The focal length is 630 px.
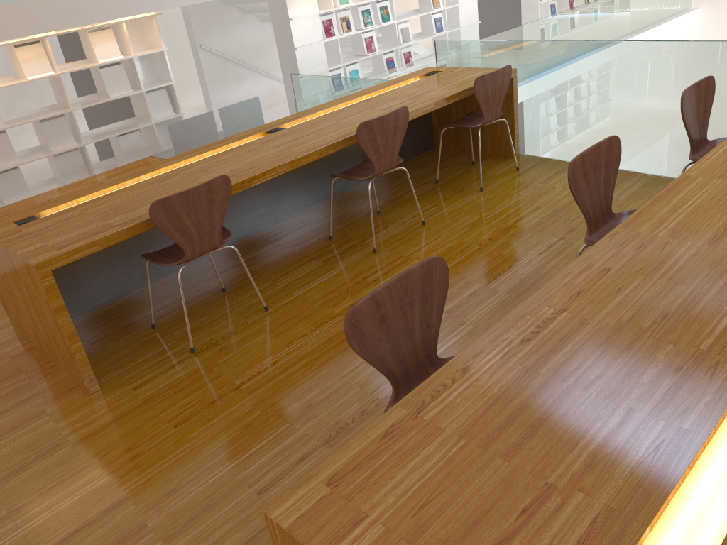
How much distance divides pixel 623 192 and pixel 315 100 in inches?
133

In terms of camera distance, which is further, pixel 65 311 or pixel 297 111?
pixel 297 111

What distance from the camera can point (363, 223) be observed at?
3.76 meters

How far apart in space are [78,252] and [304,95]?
4.16 meters

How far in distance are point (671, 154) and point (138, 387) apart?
3.12 m

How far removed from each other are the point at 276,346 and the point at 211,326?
1.36 feet

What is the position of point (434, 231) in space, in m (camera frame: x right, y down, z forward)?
(0.40, -0.23, 3.51)

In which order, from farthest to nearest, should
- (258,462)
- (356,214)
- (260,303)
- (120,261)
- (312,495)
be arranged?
1. (356,214)
2. (120,261)
3. (260,303)
4. (258,462)
5. (312,495)

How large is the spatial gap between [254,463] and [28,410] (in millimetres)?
1097

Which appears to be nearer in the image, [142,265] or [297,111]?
[142,265]

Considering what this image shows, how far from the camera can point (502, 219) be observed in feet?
11.6

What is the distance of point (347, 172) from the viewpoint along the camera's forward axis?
3.46 m

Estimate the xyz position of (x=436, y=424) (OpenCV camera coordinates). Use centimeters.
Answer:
(14, 30, 124)

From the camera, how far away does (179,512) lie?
6.37 feet

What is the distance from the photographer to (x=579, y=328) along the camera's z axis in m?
1.46

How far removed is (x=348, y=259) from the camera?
3353mm

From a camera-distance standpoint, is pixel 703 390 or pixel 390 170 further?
pixel 390 170

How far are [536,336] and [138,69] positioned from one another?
5.86 meters

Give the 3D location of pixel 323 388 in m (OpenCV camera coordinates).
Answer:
(-0.15, 0.44, 2.39)

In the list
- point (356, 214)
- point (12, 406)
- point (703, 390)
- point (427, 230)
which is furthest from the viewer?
point (356, 214)

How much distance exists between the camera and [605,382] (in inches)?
50.4

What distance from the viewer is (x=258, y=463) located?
208cm

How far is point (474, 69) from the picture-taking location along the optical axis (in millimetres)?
4336
